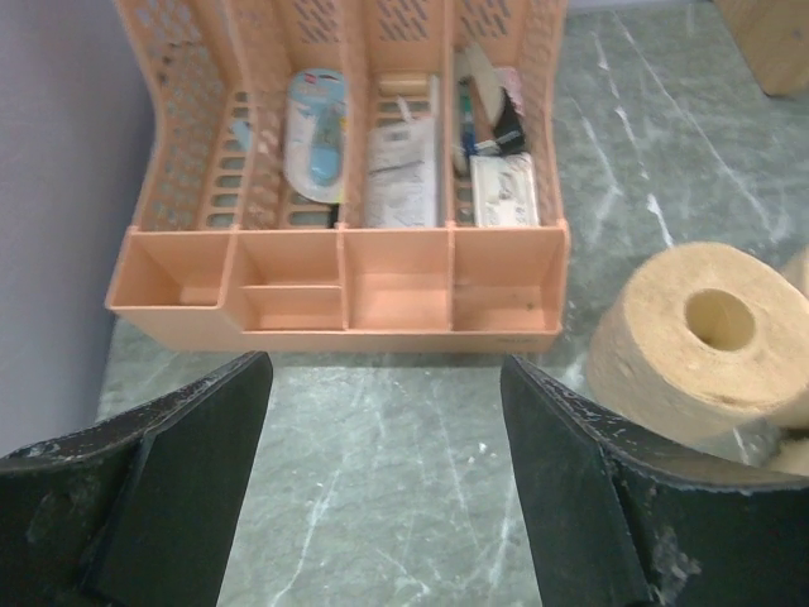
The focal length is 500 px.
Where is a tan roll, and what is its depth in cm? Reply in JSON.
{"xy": [700, 344], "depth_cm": 29.1}
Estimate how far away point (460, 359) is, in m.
0.407
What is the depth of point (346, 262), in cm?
37.5
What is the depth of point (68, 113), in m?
0.426
